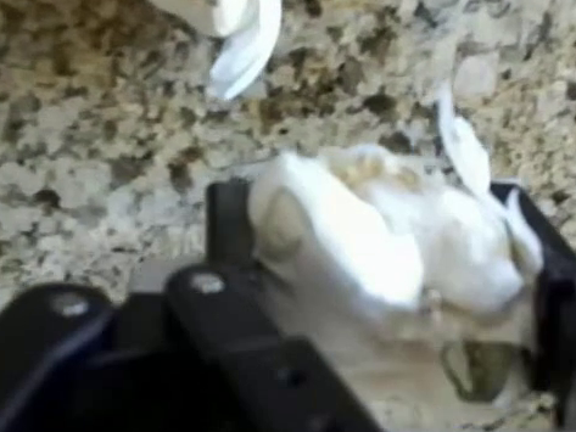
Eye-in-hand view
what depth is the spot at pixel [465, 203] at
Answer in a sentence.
The spot at pixel [465, 203] is at a depth of 6.2 inches.
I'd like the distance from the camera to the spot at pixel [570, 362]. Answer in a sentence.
Measured from the camera, the spot at pixel [570, 362] is 5.4 inches away.
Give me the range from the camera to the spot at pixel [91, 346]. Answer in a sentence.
Along the camera's viewing axis, the spot at pixel [91, 346] is 4.3 inches out.
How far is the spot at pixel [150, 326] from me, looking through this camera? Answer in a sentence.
Measured from the camera, the spot at pixel [150, 326] is 4.8 inches away.
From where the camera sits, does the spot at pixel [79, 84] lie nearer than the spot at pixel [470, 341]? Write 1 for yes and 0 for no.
0
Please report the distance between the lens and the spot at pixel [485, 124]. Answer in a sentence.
The camera is separated from the spot at pixel [485, 124] by 10.7 inches.
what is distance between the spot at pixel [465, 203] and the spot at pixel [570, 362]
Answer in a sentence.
Measured in 3D, the distance from the spot at pixel [465, 203] to the spot at pixel [570, 362] is 1.3 inches.
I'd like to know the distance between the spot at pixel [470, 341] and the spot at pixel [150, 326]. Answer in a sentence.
Going straight from the spot at pixel [470, 341] to the spot at pixel [150, 326] covers 2.2 inches.
